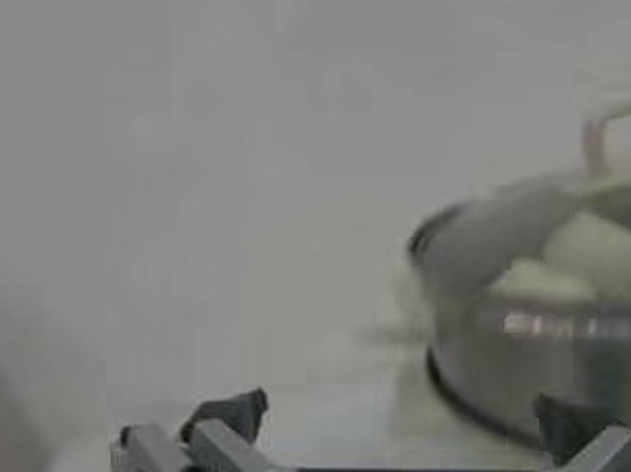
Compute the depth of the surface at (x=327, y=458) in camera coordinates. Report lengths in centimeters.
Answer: 62 cm.
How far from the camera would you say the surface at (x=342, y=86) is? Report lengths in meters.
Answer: 0.70 m.
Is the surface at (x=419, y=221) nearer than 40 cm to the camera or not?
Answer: No.
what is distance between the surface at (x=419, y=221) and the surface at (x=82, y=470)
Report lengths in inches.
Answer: 17 in.
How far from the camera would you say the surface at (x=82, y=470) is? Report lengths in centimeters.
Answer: 71 cm.
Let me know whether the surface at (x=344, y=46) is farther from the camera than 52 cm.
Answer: Yes.
